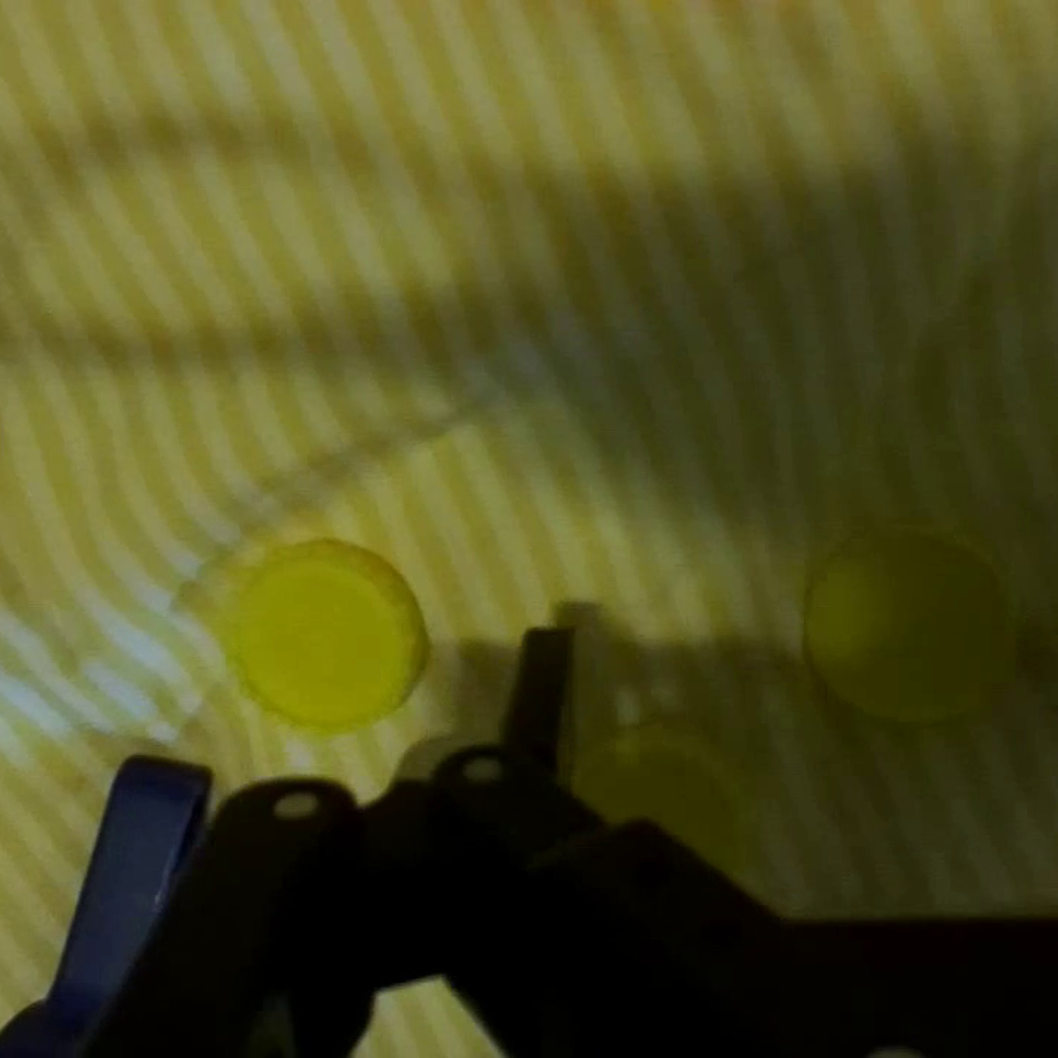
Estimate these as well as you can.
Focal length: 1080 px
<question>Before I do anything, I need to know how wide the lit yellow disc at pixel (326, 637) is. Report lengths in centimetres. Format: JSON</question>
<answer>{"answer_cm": 3.4}</answer>
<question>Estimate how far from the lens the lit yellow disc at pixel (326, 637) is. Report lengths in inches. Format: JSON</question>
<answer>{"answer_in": 6.9}</answer>
